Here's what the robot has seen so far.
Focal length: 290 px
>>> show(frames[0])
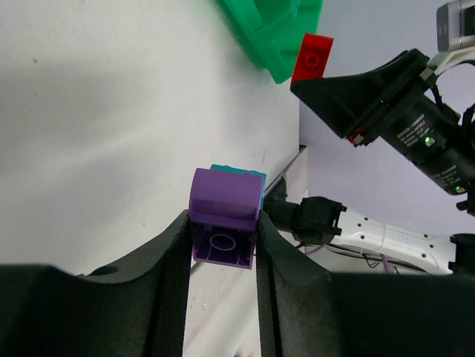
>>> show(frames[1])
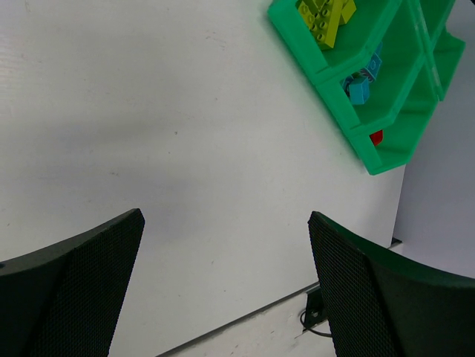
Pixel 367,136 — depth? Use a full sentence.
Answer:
The picture puts pixel 367,136 at a depth of 47.2 cm.
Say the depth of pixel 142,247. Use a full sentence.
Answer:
In camera coordinates, pixel 142,247 has a depth of 32.2 cm.
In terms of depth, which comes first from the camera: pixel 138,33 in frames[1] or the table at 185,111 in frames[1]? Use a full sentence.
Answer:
Of pixel 138,33 in frames[1] and the table at 185,111 in frames[1], nearest the camera position is pixel 138,33 in frames[1].
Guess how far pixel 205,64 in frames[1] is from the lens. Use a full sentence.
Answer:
From the lens, pixel 205,64 in frames[1] is about 32.0 cm away.
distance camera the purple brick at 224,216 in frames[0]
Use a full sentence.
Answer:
The depth at the purple brick at 224,216 in frames[0] is 13.1 cm.
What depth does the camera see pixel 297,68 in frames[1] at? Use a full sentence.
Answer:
Relative to the camera, pixel 297,68 in frames[1] sits at a depth of 40.6 cm.
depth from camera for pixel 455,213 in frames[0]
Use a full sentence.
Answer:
Looking through the camera, pixel 455,213 in frames[0] is about 71.7 cm away.
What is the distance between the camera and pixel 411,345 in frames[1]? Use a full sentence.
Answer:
The camera's distance to pixel 411,345 in frames[1] comes out to 6.8 cm.
